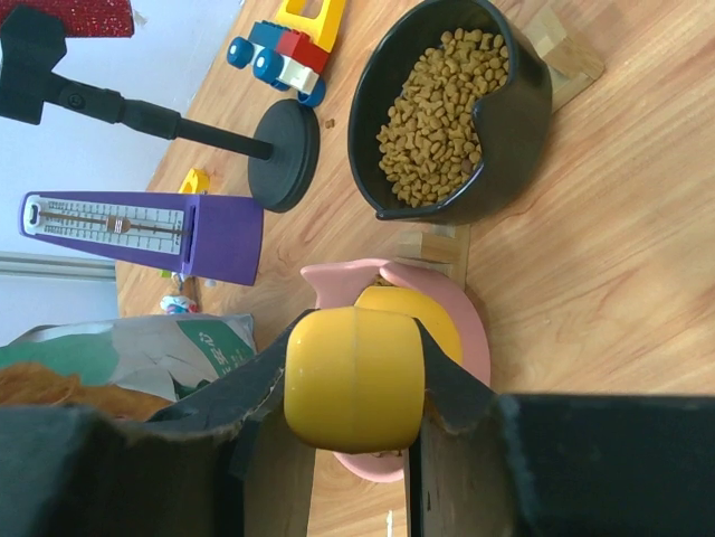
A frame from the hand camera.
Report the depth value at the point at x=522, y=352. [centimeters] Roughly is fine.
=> Roughly 26 cm.
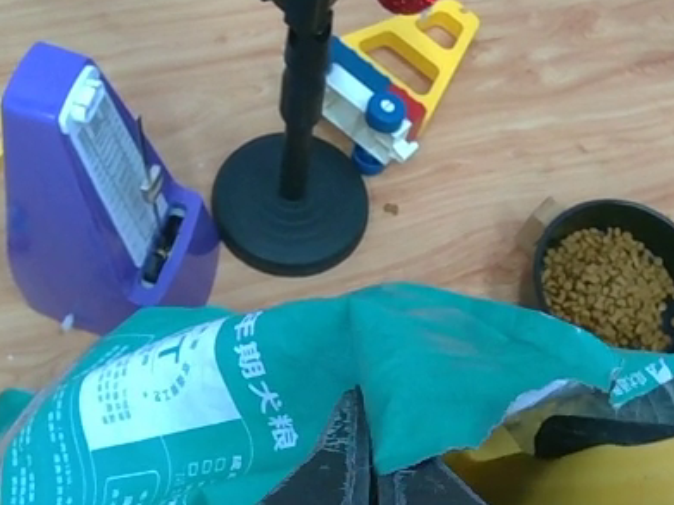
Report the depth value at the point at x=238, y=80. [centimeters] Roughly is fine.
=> Roughly 58 cm.
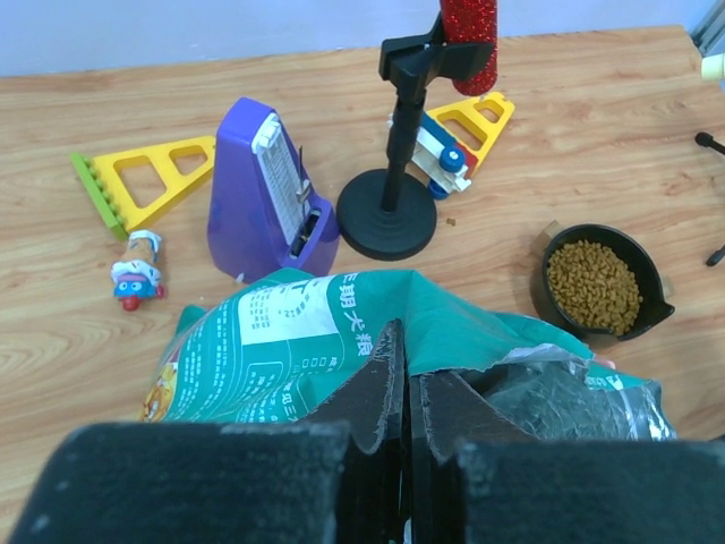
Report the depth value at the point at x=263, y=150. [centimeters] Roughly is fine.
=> Roughly 34 cm.
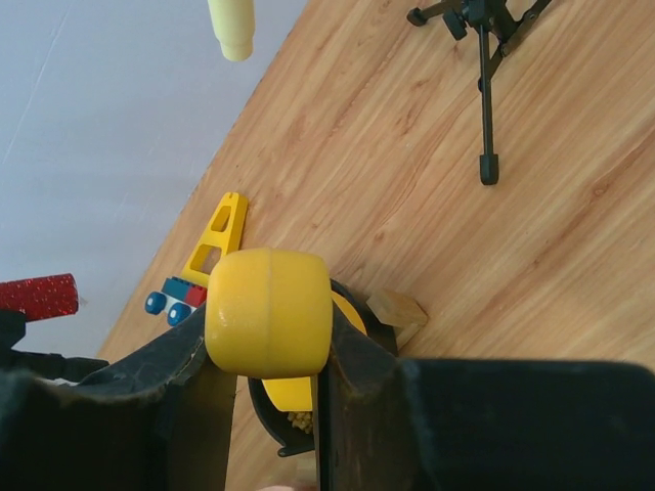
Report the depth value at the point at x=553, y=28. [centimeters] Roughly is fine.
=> Roughly 32 cm.
